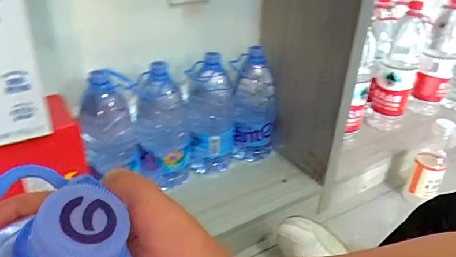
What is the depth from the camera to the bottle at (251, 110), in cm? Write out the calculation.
Opposite edges: (255, 45), (253, 161)
Real size across the line of sight ~ 25.0 cm
Size in pixels = sqrt((255 - 253)**2 + (161 - 45)**2) = 116 px
Focal length ~ 370 px
Distance from the camera = focal length * real size / size in pixels = 370 * 25.0 / 116 = 79.7 cm
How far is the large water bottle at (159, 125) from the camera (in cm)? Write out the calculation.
Opposite edges: (153, 61), (170, 187)
Real size across the line of sight ~ 24.0 cm
Size in pixels = sqrt((170 - 153)**2 + (187 - 61)**2) = 127 px
Distance from the camera = focal length * real size / size in pixels = 370 * 24.0 / 127 = 69.9 cm
